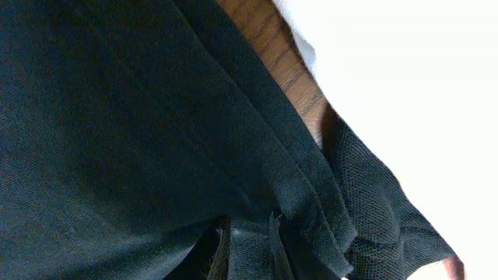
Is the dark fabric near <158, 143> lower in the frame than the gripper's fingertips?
no
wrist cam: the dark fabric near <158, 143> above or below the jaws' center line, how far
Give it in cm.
3.5 centimetres up
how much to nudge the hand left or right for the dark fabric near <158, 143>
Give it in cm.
2.9 centimetres left
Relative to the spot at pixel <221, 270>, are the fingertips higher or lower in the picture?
higher
